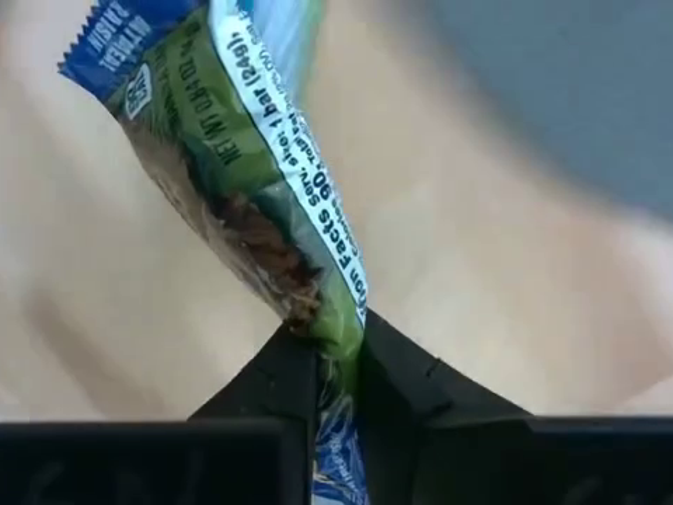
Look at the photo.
Find which of the spot at <614, 52> and the wrapper located at <201, 126> lies farther from the camera.
Answer:
spot at <614, 52>
Could you tell me how far apart the light blue bar located at <257, 211> and the wrapper located at <201, 126> really are? I need it in millimeters. Just the number.
Answer:
16
Does the light blue bar located at <257, 211> lie farther from the camera than the spot at <6, 65>?
Answer:
no
How far is the spot at <58, 206> from where the picture was taken? I need it in millimeters. Just the number.
Answer:
142
If I'm looking through this camera, how far away is the spot at <10, 394>? I need it in millimeters. Just the number.
Answer:
152
Length of the straight line joining the spot at <9, 73> and the spot at <614, 52>? I need it in millimeters. Just the number.
Answer:
191
